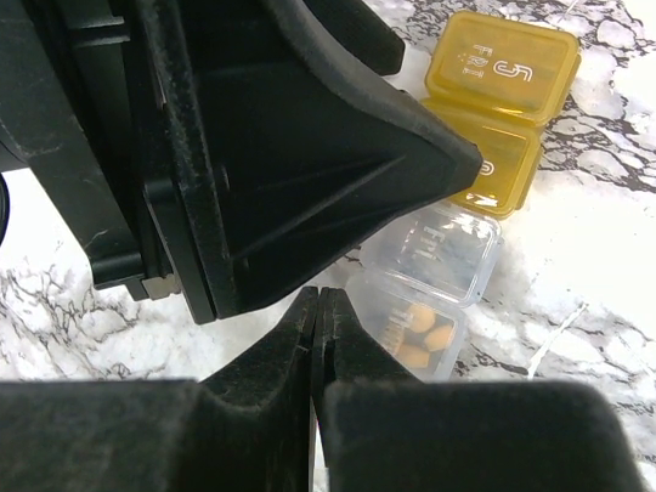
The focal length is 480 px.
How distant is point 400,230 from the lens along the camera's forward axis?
150 mm

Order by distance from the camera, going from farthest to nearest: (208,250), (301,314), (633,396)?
1. (633,396)
2. (301,314)
3. (208,250)

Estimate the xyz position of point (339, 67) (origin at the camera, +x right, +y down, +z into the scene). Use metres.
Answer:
(0.002, -0.029, 0.076)

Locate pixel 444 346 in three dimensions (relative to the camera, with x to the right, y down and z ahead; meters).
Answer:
(0.037, 0.032, 0.150)

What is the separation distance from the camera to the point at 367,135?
10.1 centimetres

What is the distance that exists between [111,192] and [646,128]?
6.17 inches

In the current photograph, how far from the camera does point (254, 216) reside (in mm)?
100

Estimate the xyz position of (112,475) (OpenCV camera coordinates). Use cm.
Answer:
(-1.4, 1.5, 3.1)

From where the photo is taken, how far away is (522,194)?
0.14 metres

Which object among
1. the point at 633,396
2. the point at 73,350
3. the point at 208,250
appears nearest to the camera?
the point at 208,250

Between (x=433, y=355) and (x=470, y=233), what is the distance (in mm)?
41

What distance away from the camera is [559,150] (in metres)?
0.16

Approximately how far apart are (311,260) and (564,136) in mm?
99

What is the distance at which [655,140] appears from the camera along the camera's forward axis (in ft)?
0.48

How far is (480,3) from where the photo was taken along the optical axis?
16.8 cm

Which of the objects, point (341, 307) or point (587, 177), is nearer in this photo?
point (341, 307)

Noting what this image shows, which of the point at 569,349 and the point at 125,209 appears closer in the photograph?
the point at 125,209

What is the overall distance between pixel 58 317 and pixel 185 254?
0.552 ft

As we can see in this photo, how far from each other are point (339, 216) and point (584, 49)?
10.7 centimetres

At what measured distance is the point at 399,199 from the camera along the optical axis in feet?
0.42

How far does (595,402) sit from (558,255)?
133 mm

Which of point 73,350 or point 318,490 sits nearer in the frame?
point 318,490

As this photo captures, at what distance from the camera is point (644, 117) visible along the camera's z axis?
0.15 metres
